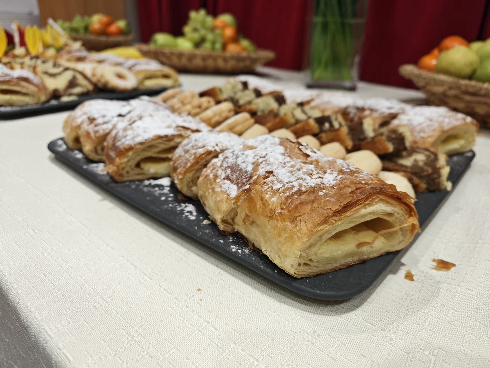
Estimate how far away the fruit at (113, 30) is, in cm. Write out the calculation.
Endpoints: (105, 30), (122, 30)
Real span ≈ 7.8 cm
Span in the image = 122 − 105 = 17 px
Focal length ≈ 330 px
Depth = focal length × real span ÷ span in the image = 330 × 7.8 ÷ 17 = 151.4 cm
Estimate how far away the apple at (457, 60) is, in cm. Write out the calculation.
Endpoints: (436, 62), (479, 62)
Real span ≈ 10.6 cm
Span in the image = 479 − 436 = 43 px
Depth = focal length × real span ÷ span in the image = 330 × 10.6 ÷ 43 = 81.3 cm
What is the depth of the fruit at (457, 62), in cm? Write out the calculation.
Endpoints: (436, 62), (479, 62)
Real span ≈ 10.5 cm
Span in the image = 479 − 436 = 43 px
Depth = focal length × real span ÷ span in the image = 330 × 10.5 ÷ 43 = 80.6 cm
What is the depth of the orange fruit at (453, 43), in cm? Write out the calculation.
Endpoints: (438, 46), (468, 42)
Real span ≈ 7.2 cm
Span in the image = √((468 − 438)² + (46 − 42)²) = 30 px
Depth = focal length × real span ÷ span in the image = 330 × 7.2 ÷ 30 = 79.2 cm
